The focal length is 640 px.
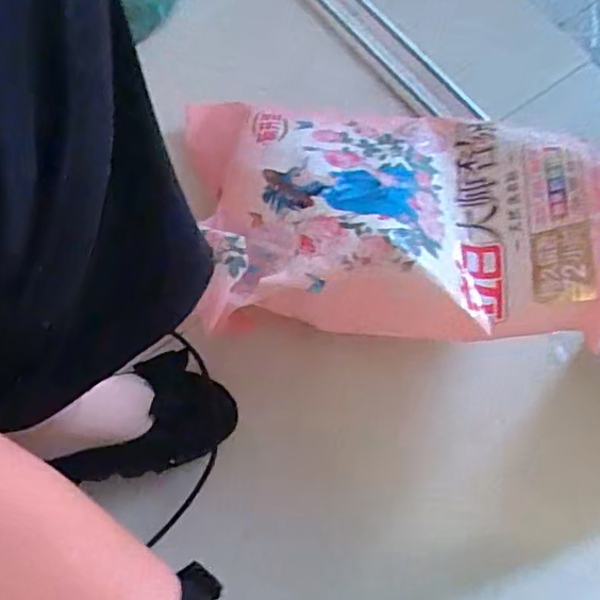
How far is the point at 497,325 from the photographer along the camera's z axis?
1.641 feet

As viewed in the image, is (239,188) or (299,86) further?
(299,86)

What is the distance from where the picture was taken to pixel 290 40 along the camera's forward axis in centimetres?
87.1

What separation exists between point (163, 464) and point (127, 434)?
48 millimetres

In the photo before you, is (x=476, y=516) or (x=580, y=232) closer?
(x=580, y=232)

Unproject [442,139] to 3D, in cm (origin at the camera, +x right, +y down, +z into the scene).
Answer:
(14.0, -15.8, 63.6)

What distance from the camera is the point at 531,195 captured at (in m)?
0.545

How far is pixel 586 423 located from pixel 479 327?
0.175 metres

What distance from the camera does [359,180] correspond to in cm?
55.7

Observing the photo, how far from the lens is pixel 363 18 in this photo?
2.552 ft

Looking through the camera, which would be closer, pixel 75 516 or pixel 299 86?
pixel 75 516

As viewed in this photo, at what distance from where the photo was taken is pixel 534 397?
578 millimetres

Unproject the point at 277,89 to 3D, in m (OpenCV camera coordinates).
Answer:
(-0.033, -0.302, 0.930)

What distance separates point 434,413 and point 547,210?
0.197 m

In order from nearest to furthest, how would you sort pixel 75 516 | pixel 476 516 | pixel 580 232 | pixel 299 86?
pixel 75 516 → pixel 580 232 → pixel 476 516 → pixel 299 86

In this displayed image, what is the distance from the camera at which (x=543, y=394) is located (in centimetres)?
58.1

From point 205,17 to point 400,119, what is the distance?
0.387 metres

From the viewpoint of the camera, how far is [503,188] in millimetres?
568

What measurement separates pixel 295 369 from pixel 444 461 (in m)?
0.156

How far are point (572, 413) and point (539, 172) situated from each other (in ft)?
0.723

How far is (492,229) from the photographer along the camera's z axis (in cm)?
55.6

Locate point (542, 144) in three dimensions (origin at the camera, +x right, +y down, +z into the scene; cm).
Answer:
(21.7, -13.9, 57.5)

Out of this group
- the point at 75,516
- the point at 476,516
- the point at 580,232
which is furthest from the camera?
the point at 476,516
